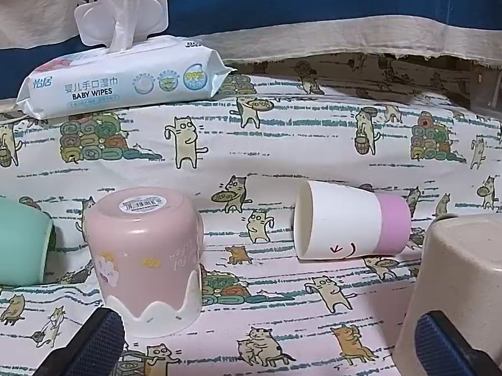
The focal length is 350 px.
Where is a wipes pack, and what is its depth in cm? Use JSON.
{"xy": [122, 84], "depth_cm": 28.9}
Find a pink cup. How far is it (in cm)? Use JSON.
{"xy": [148, 258], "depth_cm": 21.2}
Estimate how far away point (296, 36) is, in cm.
38.3
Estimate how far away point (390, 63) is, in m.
0.521
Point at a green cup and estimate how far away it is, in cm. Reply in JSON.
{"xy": [4, 241], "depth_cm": 25.7}
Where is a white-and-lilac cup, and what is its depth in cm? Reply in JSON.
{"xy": [350, 227], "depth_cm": 31.2}
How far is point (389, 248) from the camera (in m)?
0.330
